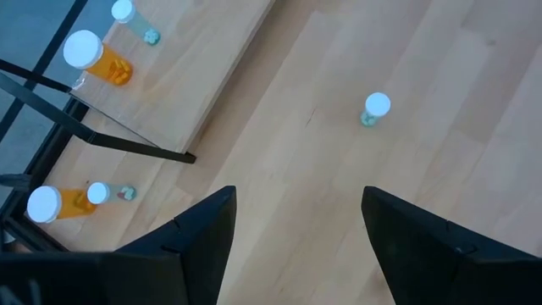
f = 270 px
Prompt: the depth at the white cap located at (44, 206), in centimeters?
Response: 33.9 cm

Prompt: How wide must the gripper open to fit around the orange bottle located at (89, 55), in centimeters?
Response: 3.8 cm

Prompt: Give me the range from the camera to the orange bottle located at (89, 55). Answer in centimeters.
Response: 31.1 cm

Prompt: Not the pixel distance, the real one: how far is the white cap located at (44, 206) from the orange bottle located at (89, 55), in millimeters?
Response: 196 mm

